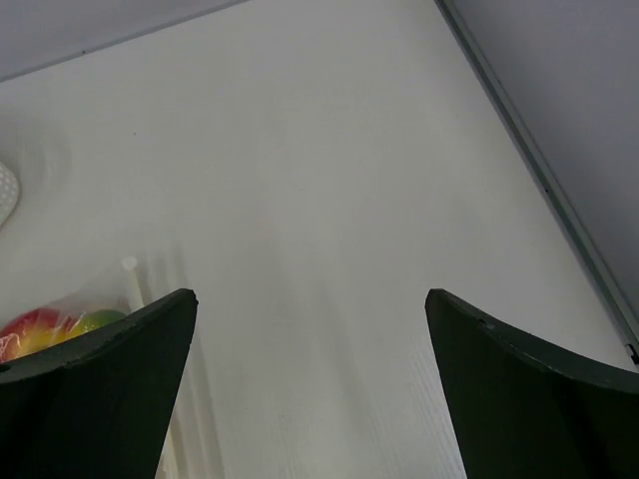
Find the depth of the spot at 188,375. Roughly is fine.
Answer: 41 centimeters.
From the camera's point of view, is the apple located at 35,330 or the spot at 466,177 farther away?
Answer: The spot at 466,177.
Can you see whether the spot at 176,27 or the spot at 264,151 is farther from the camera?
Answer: The spot at 176,27.
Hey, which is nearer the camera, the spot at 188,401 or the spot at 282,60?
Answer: The spot at 188,401.
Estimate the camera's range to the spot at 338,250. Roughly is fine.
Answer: 44 centimeters.
